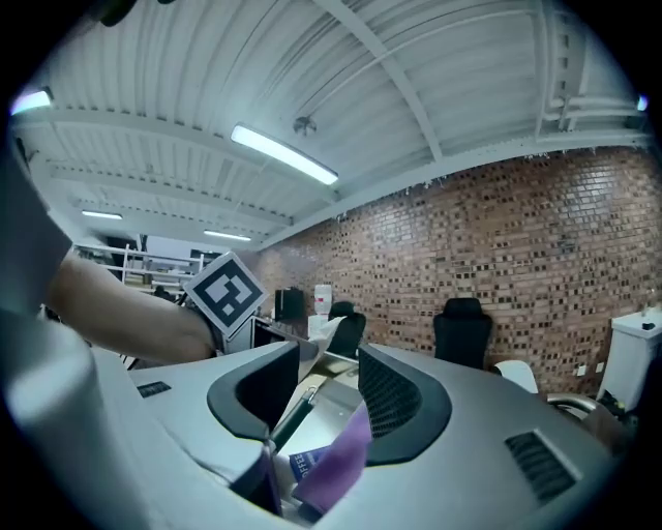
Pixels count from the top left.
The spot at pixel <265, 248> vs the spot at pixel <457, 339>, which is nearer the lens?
spot at pixel <457, 339>

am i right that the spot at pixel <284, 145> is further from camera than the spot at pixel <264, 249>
no

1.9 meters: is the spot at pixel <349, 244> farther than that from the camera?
yes

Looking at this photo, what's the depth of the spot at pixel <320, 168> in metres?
2.03

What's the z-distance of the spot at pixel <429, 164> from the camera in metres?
1.95

